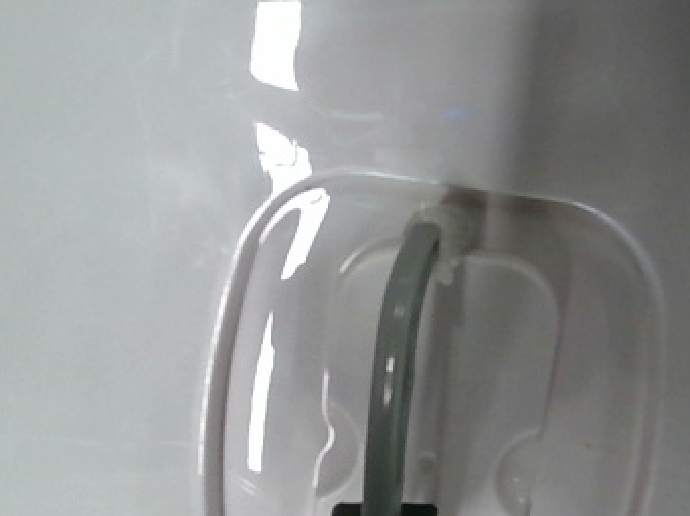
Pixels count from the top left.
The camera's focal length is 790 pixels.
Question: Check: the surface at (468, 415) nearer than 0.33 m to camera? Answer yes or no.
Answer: Yes

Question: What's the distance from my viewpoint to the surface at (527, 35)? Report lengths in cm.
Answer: About 20.1 cm from the camera.

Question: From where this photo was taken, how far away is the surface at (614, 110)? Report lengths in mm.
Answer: The surface at (614, 110) sits about 201 mm away.

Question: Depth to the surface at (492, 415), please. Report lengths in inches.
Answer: 9.1 in, roughly.

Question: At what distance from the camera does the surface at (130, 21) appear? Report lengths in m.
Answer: Roughly 0.230 m.

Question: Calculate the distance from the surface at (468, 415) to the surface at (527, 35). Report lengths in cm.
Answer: My estimate is 10.9 cm.

